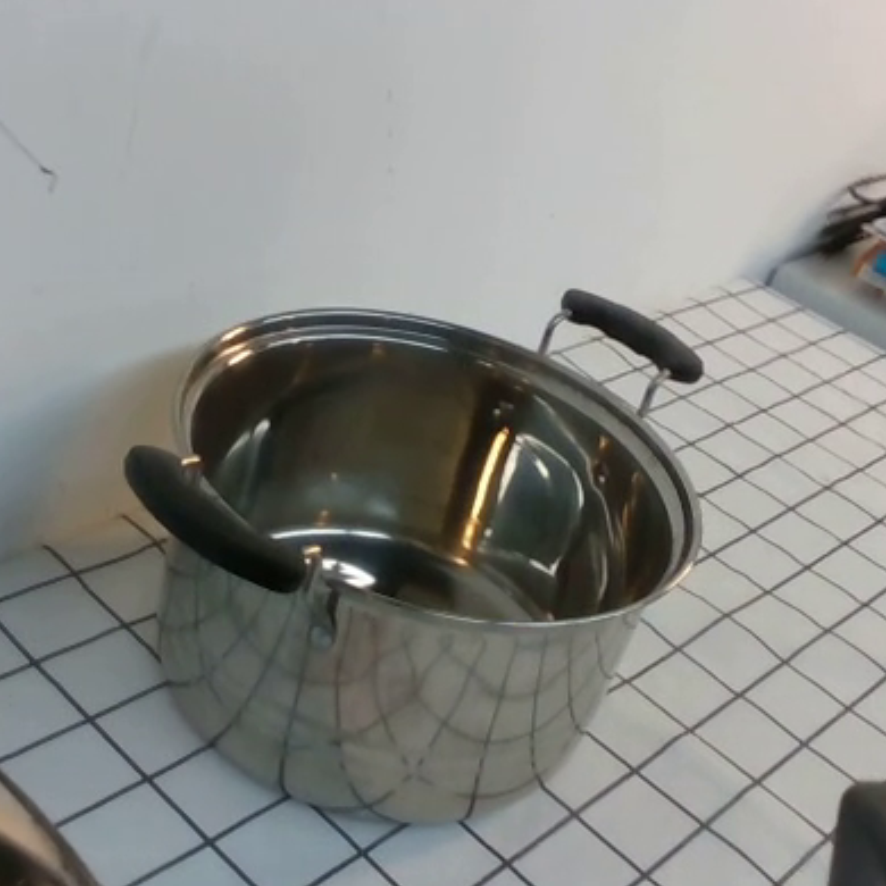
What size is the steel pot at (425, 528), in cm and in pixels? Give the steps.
Physical span ~ 21.3 cm
Opposite edges: (164, 582), (696, 541)
Span in pixels = sqrt((696 - 164)**2 + (582 - 541)**2) = 534 px
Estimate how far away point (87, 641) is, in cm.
63.5
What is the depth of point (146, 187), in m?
0.583
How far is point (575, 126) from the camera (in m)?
0.808
